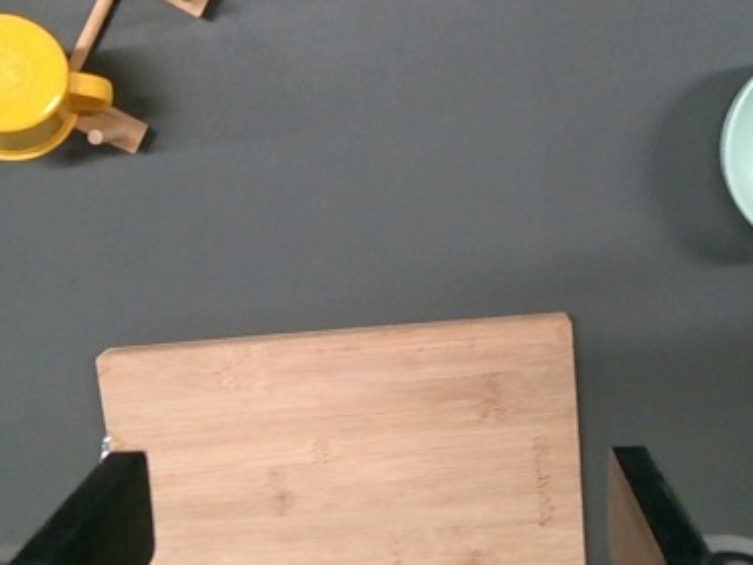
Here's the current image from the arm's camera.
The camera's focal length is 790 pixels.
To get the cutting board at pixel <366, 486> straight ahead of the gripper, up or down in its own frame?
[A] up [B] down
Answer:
[B] down
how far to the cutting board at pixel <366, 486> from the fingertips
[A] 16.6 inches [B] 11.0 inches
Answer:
[A] 16.6 inches
